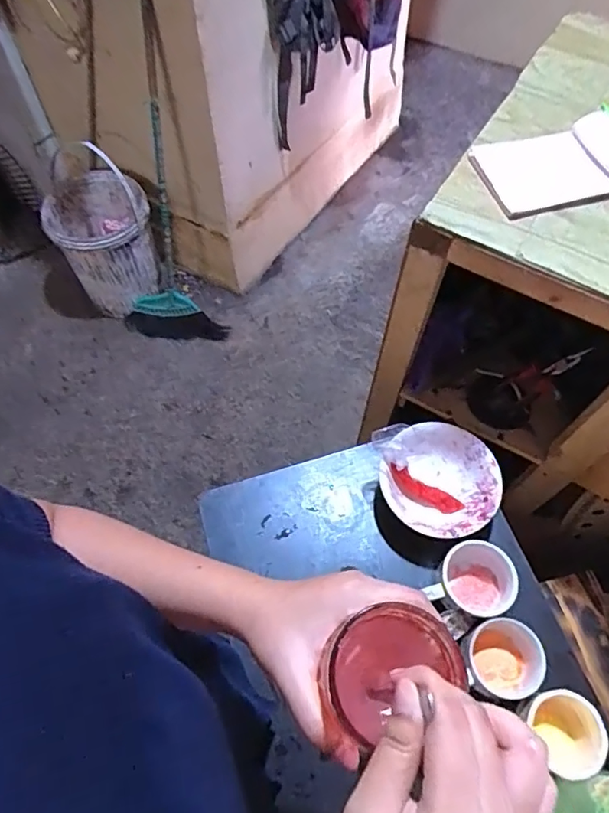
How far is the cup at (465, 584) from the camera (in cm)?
65.9
